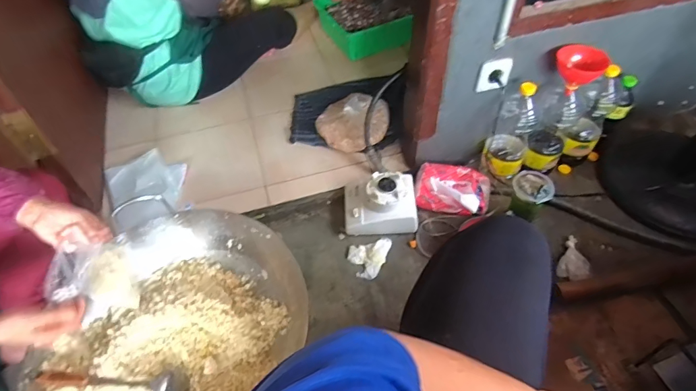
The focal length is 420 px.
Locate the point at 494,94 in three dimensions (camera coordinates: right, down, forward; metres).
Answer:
(0.353, -0.244, 1.015)

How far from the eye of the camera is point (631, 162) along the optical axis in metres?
1.16

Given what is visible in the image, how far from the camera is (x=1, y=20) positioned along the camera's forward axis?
3.059 ft

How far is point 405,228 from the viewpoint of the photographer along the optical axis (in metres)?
1.05

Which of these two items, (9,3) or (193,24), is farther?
(193,24)

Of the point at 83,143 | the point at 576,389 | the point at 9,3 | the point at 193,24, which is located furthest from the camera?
the point at 193,24

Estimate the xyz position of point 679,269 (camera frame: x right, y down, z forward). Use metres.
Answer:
(0.781, 0.174, 0.994)

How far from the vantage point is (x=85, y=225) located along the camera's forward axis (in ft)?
2.23

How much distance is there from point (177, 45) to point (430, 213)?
91.4 cm

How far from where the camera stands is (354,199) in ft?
3.68

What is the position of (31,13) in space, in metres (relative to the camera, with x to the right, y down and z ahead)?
(-0.777, -0.446, 1.035)

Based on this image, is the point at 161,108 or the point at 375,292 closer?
the point at 375,292

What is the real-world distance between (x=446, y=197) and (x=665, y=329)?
54.4cm

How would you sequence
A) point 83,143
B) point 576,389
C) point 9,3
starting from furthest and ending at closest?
1. point 83,143
2. point 9,3
3. point 576,389

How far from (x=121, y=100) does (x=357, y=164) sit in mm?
799

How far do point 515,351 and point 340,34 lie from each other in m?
1.24

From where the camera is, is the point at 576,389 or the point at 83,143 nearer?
the point at 576,389

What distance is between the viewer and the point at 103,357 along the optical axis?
811 millimetres

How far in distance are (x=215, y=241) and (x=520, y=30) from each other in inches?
32.96

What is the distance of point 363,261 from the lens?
41.25 inches

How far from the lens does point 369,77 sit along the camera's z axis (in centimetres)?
142.7

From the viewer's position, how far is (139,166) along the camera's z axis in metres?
1.20

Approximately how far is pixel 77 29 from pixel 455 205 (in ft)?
3.95
